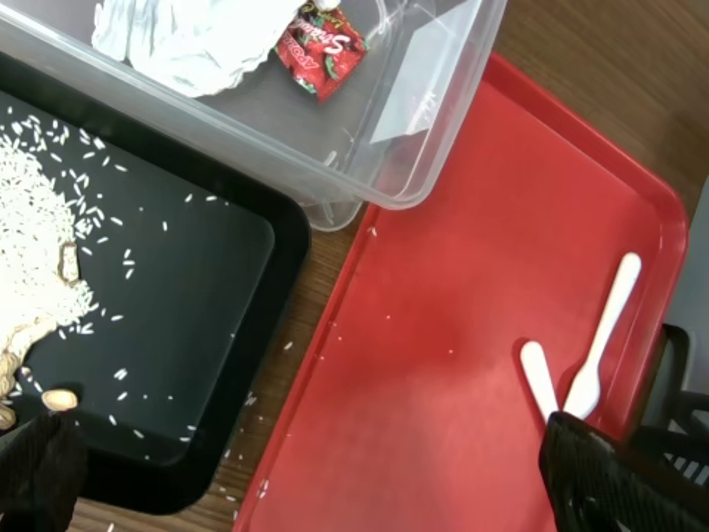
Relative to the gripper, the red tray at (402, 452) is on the right.
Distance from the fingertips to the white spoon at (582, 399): 38.1 cm.
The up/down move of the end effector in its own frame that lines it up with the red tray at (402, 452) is 20.1 cm down.
